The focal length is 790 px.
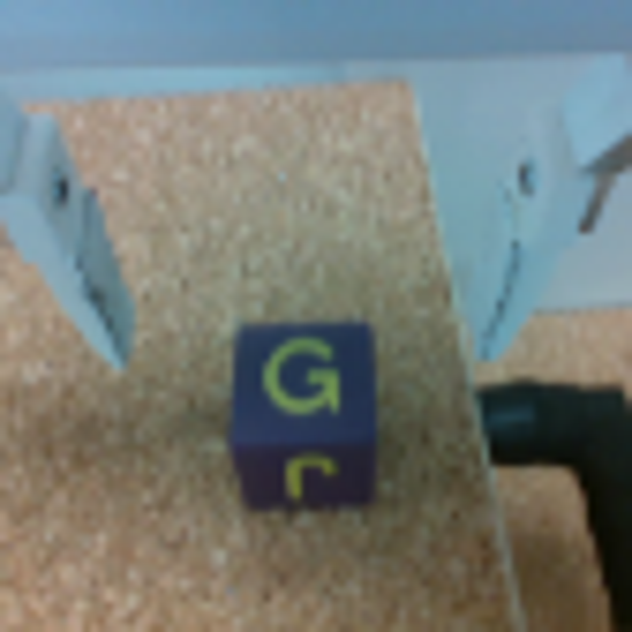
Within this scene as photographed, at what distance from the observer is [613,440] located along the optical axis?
0.952 feet

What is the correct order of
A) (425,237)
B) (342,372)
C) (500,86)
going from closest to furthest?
(342,372)
(425,237)
(500,86)

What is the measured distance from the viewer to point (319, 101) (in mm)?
309

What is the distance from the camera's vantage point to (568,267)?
0.521 m

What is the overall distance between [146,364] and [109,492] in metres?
0.041

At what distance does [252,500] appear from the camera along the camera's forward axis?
204 mm

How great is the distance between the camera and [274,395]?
0.186 metres

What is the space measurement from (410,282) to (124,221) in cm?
10.1

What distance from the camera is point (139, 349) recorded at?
242 mm

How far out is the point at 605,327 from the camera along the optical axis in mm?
520

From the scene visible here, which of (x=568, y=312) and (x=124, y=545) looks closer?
(x=124, y=545)

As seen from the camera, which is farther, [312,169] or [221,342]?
[312,169]

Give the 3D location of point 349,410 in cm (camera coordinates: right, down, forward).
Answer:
(0.6, 2.2, 18.3)

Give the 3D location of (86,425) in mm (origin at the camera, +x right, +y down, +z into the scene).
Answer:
(-68, 31, 227)

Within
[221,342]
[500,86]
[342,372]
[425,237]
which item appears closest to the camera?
[342,372]

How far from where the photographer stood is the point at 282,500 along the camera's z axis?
20.4 cm

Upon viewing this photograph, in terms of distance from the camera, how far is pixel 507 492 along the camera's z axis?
456mm

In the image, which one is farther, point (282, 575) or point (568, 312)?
point (568, 312)

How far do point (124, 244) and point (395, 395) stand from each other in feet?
0.351

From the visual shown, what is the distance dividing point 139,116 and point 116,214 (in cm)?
5.2

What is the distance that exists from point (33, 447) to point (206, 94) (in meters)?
0.159

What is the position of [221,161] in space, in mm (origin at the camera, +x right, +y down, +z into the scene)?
(-37, -57, 291)

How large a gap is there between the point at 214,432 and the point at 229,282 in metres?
0.055
